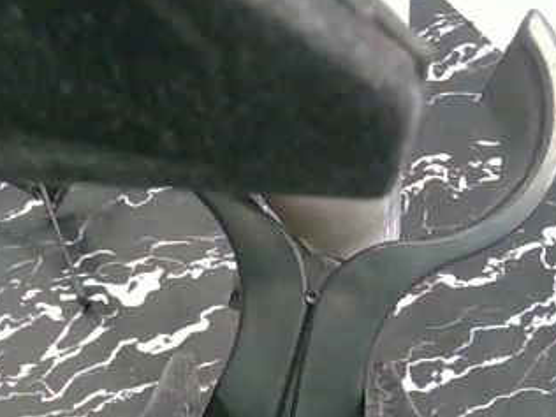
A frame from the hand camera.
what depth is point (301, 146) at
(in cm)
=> about 4.2 centimeters
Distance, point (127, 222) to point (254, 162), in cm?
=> about 53.2 centimeters
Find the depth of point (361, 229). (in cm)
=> about 11.2 centimeters
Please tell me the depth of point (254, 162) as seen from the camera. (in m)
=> about 0.043 meters
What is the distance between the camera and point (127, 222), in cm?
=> about 56.2 centimeters
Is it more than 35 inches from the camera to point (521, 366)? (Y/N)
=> N
